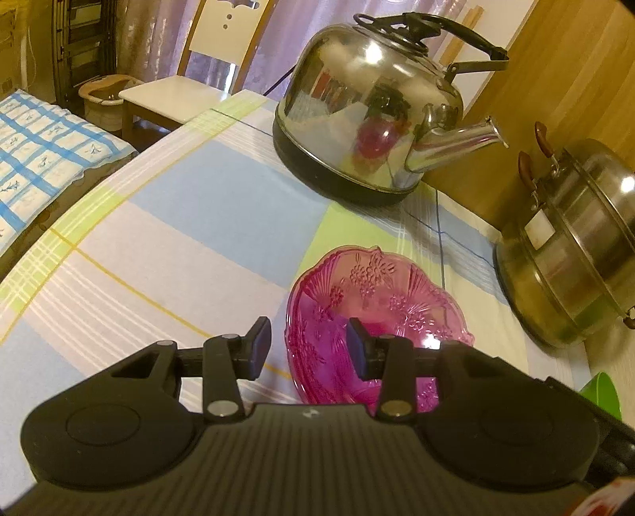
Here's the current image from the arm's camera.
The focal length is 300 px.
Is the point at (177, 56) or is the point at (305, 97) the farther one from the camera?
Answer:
The point at (177, 56)
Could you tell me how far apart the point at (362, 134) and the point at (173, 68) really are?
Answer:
About 1448 millimeters
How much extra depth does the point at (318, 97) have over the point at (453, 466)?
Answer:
About 252 millimeters
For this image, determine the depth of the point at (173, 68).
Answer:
About 1201 millimeters
